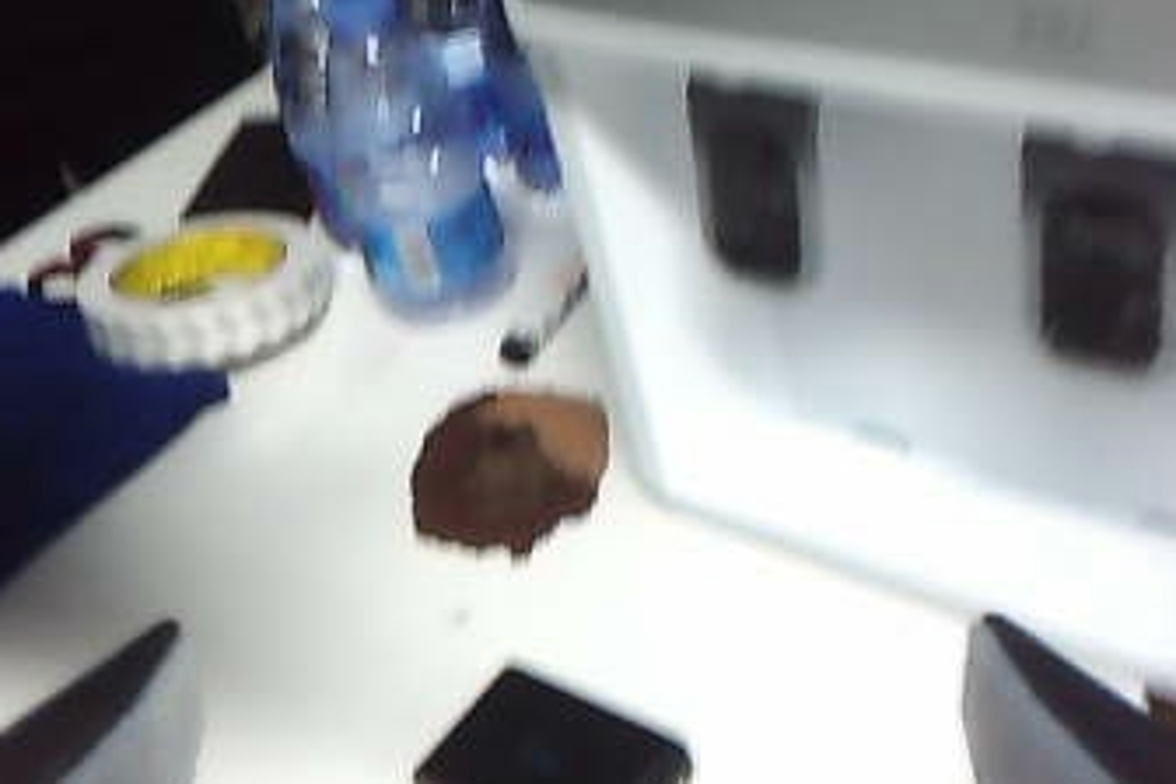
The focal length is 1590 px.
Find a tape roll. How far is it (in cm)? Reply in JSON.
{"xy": [218, 295], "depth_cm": 70.3}
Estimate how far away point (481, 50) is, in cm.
78.0
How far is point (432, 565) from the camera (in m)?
0.590
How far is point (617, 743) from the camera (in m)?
0.479
